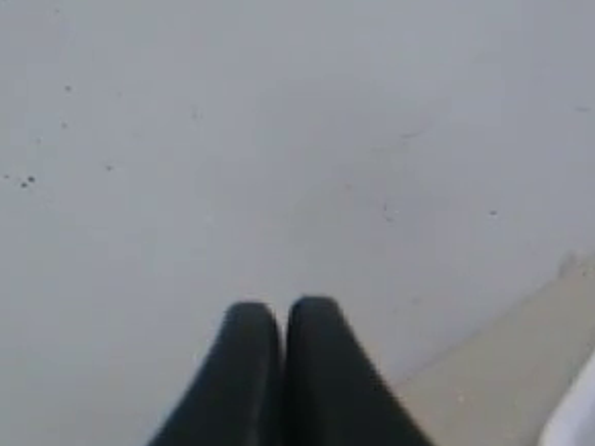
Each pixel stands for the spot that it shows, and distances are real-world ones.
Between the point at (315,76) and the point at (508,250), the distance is 0.186 metres.
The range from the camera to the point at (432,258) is 0.746 metres.
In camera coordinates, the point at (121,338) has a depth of 0.851 metres.
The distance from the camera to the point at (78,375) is 0.883 metres.
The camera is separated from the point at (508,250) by 0.728 metres.
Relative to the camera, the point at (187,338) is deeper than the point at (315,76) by 0.144 metres.
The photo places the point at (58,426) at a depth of 0.918 metres.
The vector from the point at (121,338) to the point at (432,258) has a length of 0.275 metres.
